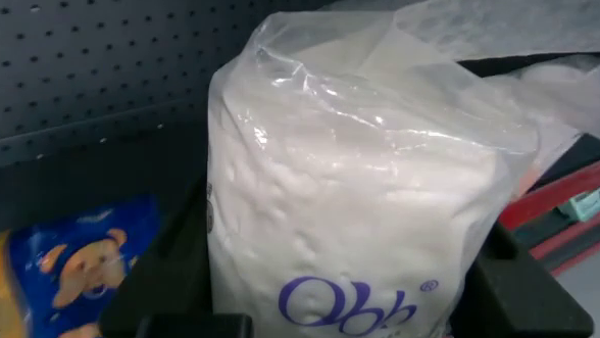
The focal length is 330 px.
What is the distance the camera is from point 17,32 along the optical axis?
34.0 centimetres

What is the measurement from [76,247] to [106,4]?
0.842 ft

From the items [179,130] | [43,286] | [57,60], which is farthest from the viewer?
[179,130]

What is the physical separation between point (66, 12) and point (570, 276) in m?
1.807

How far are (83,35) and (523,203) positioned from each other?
576 millimetres

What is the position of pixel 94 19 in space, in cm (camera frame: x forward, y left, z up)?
(36.2, 22.6, 16.4)

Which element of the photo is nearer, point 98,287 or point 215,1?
point 98,287

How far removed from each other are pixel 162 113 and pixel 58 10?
0.537 ft

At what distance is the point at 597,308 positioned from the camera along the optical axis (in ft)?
4.151

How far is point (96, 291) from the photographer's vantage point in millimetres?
270

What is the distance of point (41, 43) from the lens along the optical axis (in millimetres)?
355

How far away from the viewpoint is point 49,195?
0.395 meters

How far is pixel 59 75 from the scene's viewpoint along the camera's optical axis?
15.03 inches

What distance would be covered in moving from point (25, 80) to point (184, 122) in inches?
7.34

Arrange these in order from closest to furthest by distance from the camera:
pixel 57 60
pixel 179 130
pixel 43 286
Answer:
pixel 43 286 → pixel 57 60 → pixel 179 130

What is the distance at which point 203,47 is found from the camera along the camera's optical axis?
1.428 feet

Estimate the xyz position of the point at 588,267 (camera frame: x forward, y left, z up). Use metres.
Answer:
(1.380, -1.197, -0.407)

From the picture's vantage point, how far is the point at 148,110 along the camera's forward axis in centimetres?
45.7

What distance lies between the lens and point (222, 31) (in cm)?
43.2

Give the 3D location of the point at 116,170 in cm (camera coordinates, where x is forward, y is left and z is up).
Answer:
(42.9, 23.8, -0.1)

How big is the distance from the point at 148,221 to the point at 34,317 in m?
0.108

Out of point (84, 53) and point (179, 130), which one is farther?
point (179, 130)

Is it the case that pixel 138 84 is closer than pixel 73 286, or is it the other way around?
pixel 73 286
